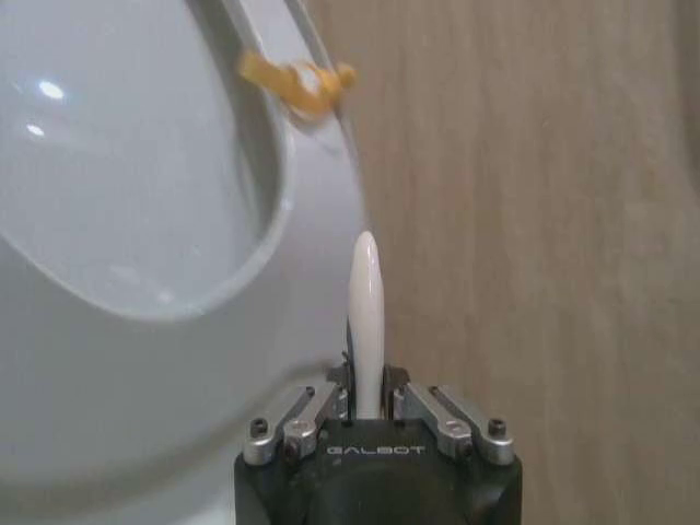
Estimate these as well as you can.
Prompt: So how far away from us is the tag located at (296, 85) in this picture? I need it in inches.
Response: 9.3 inches

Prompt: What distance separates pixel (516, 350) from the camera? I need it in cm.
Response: 47.4 centimetres

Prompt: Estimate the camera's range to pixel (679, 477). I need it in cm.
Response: 36.6 centimetres

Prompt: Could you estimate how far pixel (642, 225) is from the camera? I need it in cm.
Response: 39.4 centimetres

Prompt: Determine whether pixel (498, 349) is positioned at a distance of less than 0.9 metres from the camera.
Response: yep

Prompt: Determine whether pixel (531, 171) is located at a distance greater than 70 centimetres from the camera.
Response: nope

